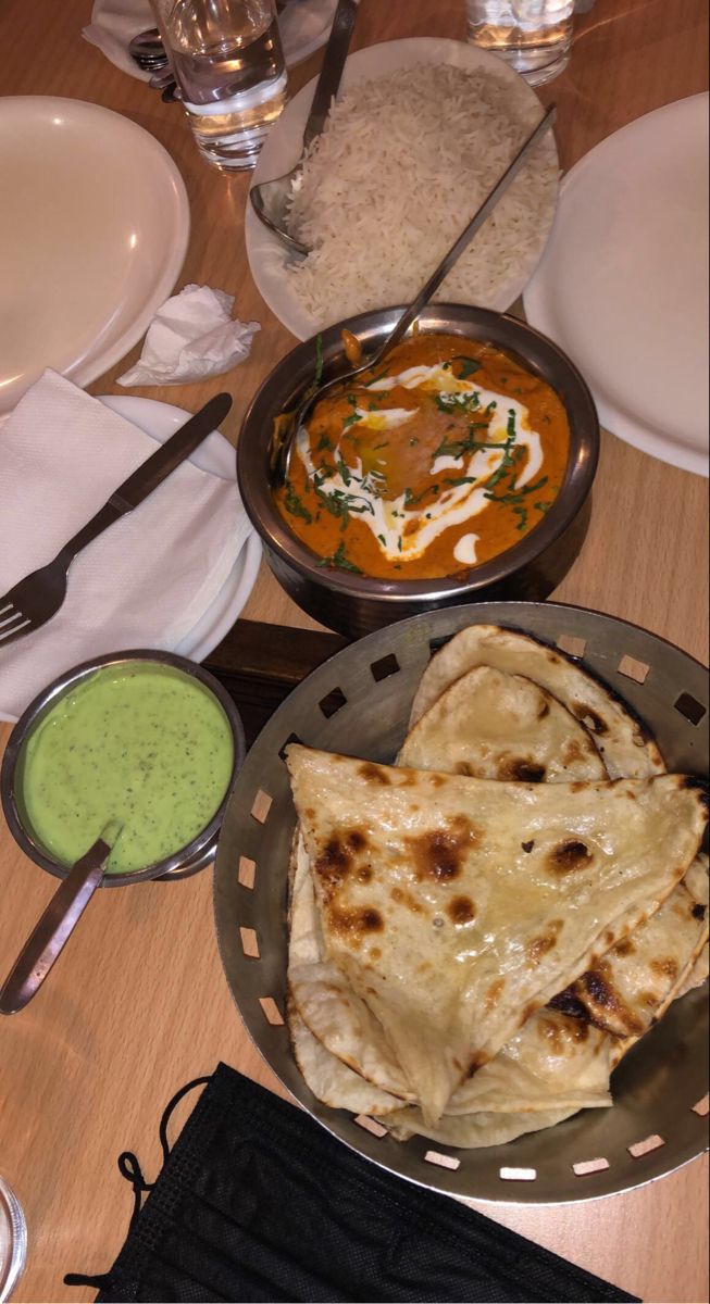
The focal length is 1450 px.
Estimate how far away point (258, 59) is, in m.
0.670
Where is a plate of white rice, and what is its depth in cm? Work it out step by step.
Location: (405, 187)
Edges: (264, 299), (530, 87)
Span in pixels = √((530 − 264)² + (299 − 87)²) = 340 px
Actual span ≈ 14.8 cm
Depth = focal length × actual span / span in pixels = 1450 × 14.8 / 340 = 63.1 cm
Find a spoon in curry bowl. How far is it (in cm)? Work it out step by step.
Location: (402, 326)
Edges: (269, 475), (556, 110)
Span in pixels = √((556 − 269)² + (475 − 110)²) = 464 px
Actual span ≈ 18.6 cm
Depth = focal length × actual span / span in pixels = 1450 × 18.6 / 464 = 58.1 cm
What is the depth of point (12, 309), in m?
0.718
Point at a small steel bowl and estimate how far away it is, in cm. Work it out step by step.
Location: (448, 591)
Edges: (254, 528), (597, 431)
Span in pixels = √((597 − 254)² + (528 − 431)²) = 356 px
Actual span ≈ 13.5 cm
Depth = focal length × actual span / span in pixels = 1450 × 13.5 / 356 = 55.0 cm
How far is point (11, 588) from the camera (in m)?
0.616
